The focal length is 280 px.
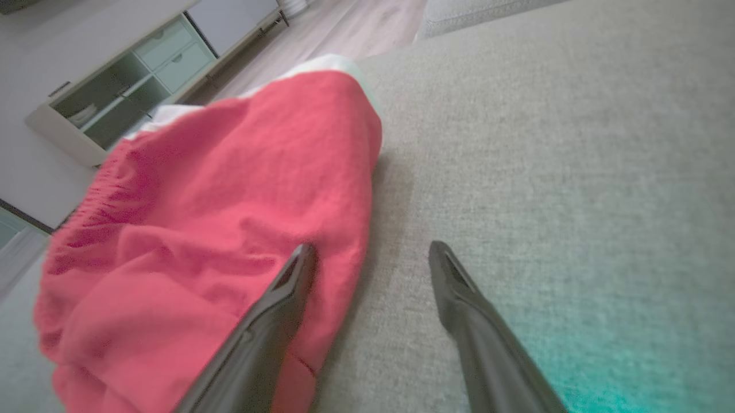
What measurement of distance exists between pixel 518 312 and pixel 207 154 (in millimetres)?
141

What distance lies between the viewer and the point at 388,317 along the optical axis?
96 mm

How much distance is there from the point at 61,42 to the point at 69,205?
3.015 ft

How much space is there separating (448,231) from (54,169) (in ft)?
7.558

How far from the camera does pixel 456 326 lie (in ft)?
0.259

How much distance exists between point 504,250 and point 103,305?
0.140m

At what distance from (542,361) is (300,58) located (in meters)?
2.050

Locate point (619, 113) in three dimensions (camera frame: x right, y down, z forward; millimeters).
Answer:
(97, -45, 105)

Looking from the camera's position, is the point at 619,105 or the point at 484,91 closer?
the point at 619,105

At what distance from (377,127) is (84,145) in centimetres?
203.1

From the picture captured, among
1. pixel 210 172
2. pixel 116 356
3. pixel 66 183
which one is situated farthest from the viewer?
pixel 66 183

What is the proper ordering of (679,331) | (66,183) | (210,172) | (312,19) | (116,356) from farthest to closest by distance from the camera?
(312,19)
(66,183)
(210,172)
(116,356)
(679,331)

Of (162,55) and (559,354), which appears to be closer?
(559,354)

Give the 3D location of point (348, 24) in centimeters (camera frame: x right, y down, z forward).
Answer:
(-12.3, -132.3, 179.4)

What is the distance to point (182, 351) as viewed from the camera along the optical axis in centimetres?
8.7

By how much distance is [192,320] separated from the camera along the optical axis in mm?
90

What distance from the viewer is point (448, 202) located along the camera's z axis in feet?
0.370

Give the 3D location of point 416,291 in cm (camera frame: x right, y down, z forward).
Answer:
(1.7, 2.1, 9.7)

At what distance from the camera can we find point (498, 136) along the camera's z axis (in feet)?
0.406

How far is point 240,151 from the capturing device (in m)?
0.119

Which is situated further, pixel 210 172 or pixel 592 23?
pixel 592 23

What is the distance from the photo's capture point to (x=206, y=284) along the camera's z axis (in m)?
0.102

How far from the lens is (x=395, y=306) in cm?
9.7
